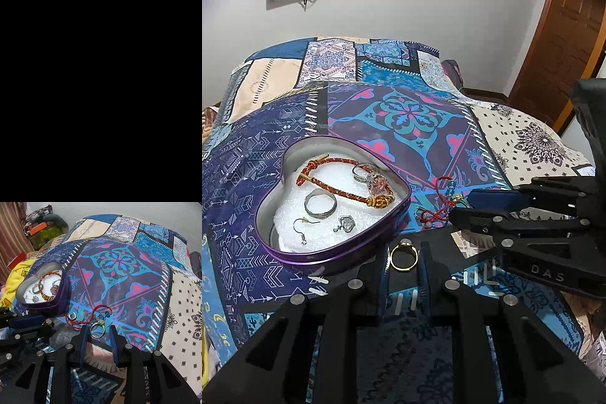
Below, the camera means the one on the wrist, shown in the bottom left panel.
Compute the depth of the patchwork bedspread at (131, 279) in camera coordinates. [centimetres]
14.6 cm.
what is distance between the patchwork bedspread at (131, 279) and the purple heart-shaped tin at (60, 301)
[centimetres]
11.3 cm.
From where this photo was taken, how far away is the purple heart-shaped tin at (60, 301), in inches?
4.8 in.
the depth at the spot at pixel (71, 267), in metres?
0.186 m.
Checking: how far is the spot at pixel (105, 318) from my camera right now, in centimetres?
13.1 cm.
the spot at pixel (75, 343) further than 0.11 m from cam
No.
